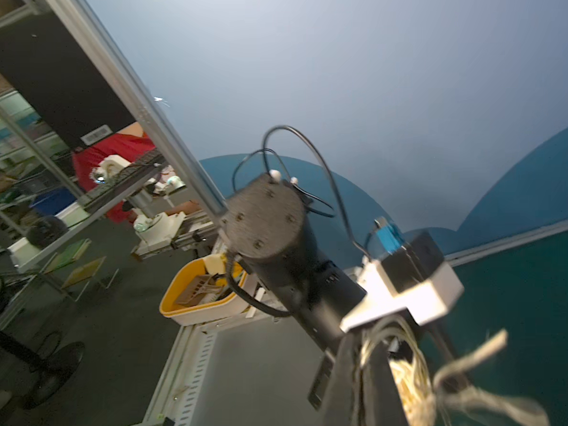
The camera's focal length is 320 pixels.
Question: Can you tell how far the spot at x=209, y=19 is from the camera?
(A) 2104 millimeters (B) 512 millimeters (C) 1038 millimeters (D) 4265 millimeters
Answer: B

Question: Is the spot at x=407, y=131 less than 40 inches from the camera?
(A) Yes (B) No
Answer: A

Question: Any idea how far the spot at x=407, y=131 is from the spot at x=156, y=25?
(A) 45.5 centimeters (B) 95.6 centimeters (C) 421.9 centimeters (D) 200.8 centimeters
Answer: A

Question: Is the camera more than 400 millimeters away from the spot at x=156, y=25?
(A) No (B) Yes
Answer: B

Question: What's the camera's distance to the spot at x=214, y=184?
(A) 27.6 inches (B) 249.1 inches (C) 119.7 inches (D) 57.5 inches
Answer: A

